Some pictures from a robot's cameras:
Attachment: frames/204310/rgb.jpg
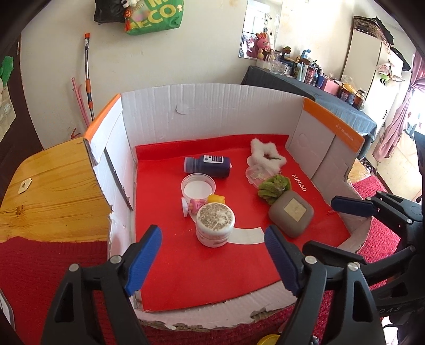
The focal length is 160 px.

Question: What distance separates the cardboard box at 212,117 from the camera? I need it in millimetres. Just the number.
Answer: 214

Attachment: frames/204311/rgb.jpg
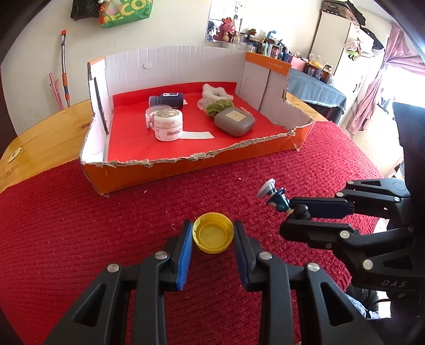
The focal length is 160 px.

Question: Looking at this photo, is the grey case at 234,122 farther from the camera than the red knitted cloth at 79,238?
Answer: yes

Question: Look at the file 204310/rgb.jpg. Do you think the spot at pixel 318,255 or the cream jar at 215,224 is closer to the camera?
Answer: spot at pixel 318,255

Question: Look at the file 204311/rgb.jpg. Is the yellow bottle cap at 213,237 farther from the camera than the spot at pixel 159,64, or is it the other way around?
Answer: spot at pixel 159,64

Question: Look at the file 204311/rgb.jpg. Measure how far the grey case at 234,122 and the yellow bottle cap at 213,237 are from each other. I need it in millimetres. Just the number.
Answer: 152

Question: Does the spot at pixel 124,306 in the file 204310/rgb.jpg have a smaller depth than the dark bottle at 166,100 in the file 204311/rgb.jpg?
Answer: yes

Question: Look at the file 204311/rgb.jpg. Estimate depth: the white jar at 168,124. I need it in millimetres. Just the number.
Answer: 172

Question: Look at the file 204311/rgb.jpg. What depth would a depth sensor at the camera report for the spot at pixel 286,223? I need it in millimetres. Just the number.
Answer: 106

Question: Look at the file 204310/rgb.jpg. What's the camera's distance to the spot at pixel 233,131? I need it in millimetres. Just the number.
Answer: 239

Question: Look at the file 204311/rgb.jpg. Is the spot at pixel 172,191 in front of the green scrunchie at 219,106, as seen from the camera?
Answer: yes

